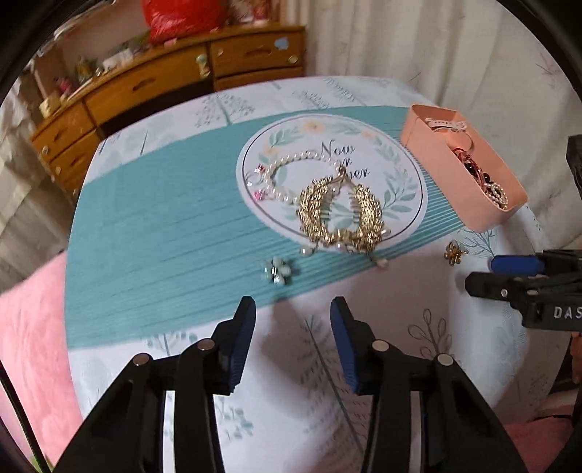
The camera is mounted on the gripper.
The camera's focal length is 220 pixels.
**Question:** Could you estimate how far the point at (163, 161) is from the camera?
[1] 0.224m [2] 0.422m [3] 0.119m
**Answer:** [1] 0.224m

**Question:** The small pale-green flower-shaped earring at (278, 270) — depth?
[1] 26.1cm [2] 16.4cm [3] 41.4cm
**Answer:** [2] 16.4cm

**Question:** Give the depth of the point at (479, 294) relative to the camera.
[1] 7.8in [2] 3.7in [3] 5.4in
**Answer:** [3] 5.4in

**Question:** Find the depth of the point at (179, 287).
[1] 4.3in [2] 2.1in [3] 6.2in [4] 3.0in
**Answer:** [3] 6.2in

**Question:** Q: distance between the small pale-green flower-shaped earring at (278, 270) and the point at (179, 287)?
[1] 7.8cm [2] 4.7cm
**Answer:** [1] 7.8cm

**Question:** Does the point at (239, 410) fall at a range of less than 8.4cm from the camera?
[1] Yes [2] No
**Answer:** [2] No

